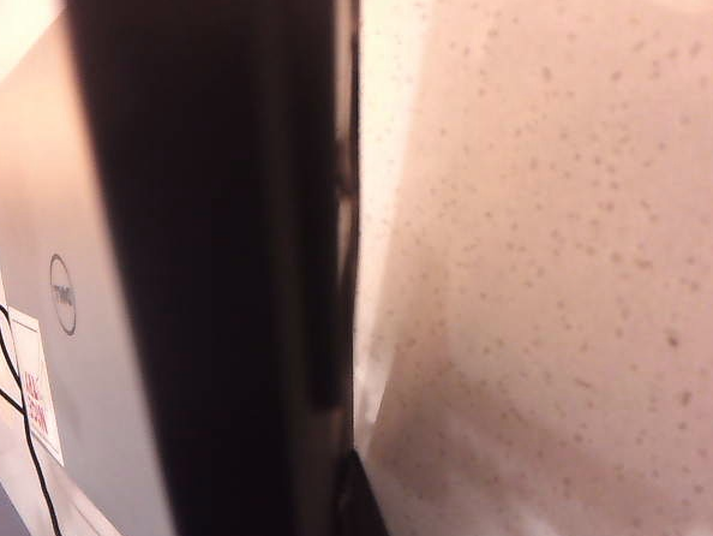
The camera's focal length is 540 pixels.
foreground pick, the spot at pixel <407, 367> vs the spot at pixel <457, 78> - the spot at pixel <457, 78>
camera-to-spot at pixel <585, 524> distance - 104 mm
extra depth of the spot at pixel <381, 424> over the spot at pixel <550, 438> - 37 mm
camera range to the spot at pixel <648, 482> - 94 mm
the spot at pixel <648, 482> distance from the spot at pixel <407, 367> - 56 mm
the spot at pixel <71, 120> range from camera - 228 mm
